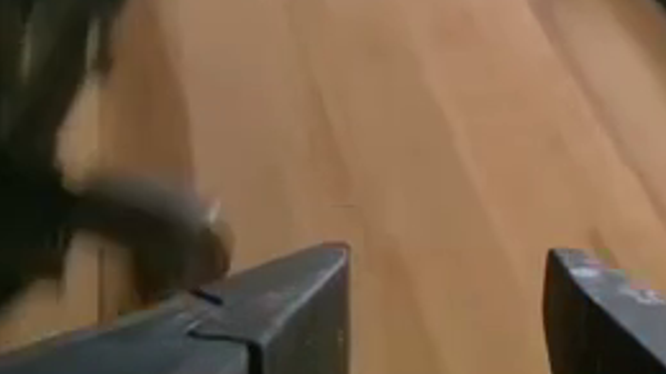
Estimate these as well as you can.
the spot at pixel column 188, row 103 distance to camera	17.1 inches
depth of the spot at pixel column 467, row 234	15.4 inches
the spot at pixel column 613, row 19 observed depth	21.1 inches
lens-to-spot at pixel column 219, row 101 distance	17.3 inches
